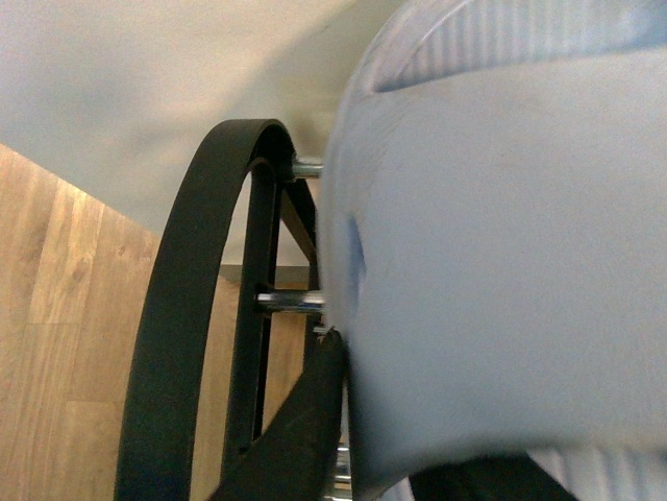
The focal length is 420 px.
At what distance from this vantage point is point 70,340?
2.132ft

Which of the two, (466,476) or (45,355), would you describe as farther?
(45,355)

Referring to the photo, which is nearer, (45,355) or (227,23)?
(227,23)

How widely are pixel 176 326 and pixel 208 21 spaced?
0.137 m

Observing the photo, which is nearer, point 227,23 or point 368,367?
point 368,367

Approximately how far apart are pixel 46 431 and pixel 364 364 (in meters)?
0.713

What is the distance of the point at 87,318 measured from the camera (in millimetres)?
662

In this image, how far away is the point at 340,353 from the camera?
3.24 inches

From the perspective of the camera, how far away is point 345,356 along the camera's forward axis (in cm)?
8.4

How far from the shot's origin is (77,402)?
0.611 meters

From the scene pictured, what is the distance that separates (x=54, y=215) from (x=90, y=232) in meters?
0.084

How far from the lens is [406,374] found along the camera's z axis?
74mm

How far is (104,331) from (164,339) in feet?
2.144

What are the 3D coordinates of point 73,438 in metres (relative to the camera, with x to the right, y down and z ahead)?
(-0.374, 0.262, 0.593)

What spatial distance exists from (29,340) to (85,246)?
171mm

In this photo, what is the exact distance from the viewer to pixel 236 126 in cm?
12.6

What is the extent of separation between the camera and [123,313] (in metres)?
0.659

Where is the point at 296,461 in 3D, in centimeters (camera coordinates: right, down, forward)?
(-0.6, 3.1, 6.3)

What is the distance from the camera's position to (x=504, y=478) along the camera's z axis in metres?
0.061

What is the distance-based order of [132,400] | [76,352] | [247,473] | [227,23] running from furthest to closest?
[76,352] → [227,23] → [132,400] → [247,473]

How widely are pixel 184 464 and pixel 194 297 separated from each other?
0.113ft

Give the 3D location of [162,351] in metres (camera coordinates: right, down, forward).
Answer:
(-0.037, 0.020, 0.089)

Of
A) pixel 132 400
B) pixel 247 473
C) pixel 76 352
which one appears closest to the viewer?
pixel 247 473
